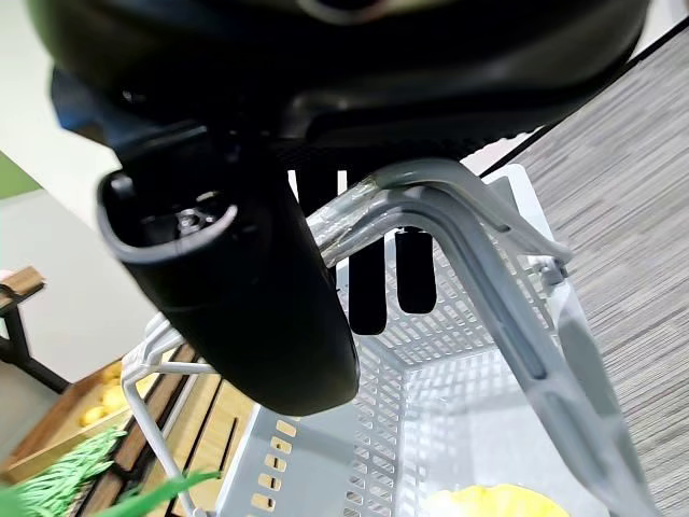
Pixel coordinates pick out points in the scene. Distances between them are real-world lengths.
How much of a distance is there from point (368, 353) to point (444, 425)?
0.111m

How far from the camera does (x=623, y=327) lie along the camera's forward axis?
2.587 ft

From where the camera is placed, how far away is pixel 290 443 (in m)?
0.276

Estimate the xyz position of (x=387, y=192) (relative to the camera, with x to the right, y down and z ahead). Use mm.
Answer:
(10, -18, 76)

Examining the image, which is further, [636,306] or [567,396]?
[636,306]

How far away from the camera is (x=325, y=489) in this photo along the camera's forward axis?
27.7cm

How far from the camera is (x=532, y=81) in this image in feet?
0.173

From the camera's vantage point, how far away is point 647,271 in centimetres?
84.3

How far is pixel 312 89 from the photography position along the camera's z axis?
0.051m

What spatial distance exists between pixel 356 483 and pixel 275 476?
8.3 cm

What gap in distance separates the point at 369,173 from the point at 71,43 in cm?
5.6

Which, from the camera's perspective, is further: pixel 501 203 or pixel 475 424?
pixel 475 424

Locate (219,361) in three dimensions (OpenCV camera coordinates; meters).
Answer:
(-0.025, 0.019, 0.066)

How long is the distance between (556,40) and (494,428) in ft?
1.139

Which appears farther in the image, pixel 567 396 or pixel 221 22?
pixel 567 396

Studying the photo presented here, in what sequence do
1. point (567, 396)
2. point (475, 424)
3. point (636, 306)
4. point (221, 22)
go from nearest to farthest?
point (221, 22)
point (567, 396)
point (475, 424)
point (636, 306)

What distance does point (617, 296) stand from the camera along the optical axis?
33.69 inches

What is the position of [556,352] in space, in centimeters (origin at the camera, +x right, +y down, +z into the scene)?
(5.0, 2.0, 7.7)

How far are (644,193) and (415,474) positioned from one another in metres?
1.222

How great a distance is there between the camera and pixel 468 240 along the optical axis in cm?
7.5

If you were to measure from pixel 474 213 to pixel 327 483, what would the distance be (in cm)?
28.8

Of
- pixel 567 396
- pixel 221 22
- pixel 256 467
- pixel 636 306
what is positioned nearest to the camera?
pixel 221 22

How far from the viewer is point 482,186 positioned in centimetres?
7.6
